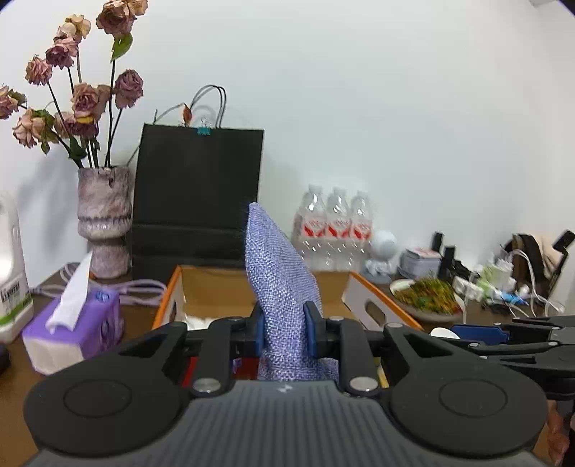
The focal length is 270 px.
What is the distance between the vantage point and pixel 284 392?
57 millimetres

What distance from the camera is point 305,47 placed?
55.1cm

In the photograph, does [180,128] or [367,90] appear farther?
[367,90]

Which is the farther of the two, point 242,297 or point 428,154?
point 428,154

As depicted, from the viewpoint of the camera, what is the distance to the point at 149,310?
0.414 meters

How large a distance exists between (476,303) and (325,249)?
1.435 ft

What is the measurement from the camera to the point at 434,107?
0.657m

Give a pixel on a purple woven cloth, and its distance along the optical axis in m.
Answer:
(278, 272), 0.143 m

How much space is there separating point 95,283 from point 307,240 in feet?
1.583

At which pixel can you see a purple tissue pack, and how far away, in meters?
[75, 323], 0.212 meters

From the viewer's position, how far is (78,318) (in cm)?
23.0

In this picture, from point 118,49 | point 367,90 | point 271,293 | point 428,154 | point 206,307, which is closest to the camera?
point 271,293

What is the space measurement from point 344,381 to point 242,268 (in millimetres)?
492

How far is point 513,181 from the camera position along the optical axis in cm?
80.0

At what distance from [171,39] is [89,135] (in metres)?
0.333

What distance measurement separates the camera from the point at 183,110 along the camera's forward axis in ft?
1.626

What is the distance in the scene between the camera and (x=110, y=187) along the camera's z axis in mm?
450

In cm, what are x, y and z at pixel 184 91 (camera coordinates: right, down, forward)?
(-23.7, -35.1, 52.8)

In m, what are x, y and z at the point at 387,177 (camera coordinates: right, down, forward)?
(0.278, -0.172, 0.686)
